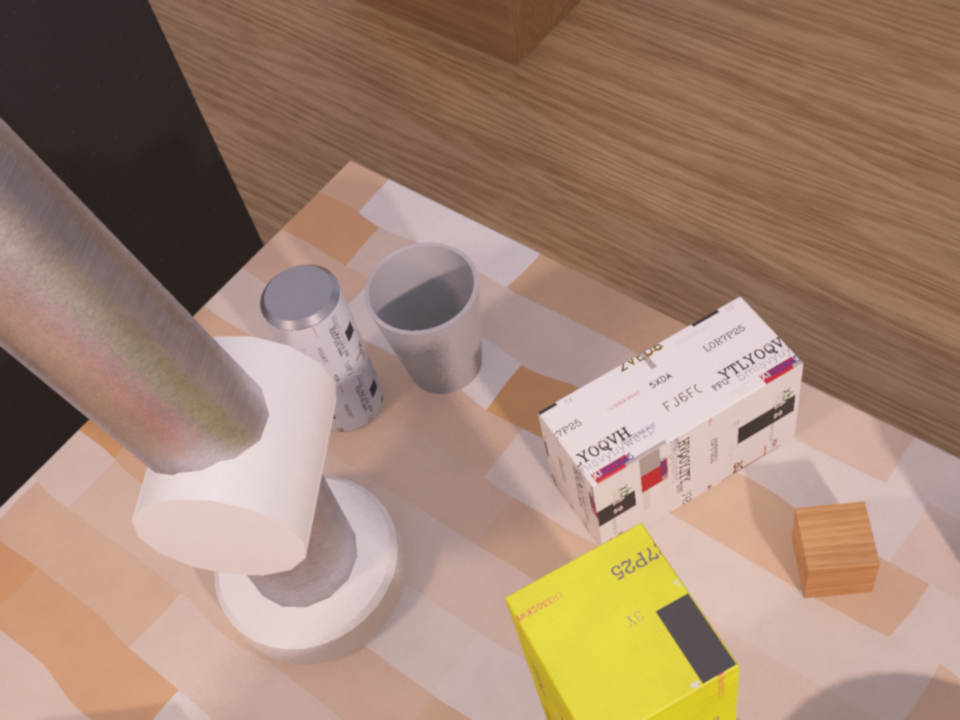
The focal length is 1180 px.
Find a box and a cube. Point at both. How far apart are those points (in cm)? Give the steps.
Box: pixel (673, 421), depth ≈ 71.2 cm
Cube: pixel (835, 549), depth ≈ 70.3 cm
Offset in the image plane ≈ 12.1 cm
Depth offset = 71.2 - 70.3 = 0.9 cm
Distance = sqrt(offset in the image plane^2 + depth offset^2) = sqrt(12.1^2 + 0.9^2) = 12.1 cm
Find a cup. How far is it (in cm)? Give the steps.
Location: (428, 302)
Edge pixels: (419, 243), (426, 390)
Apparent span = sqrt((426 - 419)^2 + (390 - 243)^2) = 147 px
Real span ≈ 10.6 cm
Depth = focal length * real span / apparent span = 1180 * 10.6 / 147 = 85.1 cm
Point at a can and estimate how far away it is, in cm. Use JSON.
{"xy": [326, 337], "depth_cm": 76.2}
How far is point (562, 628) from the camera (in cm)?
52.8
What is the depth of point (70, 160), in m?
1.070
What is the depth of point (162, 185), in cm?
117.3
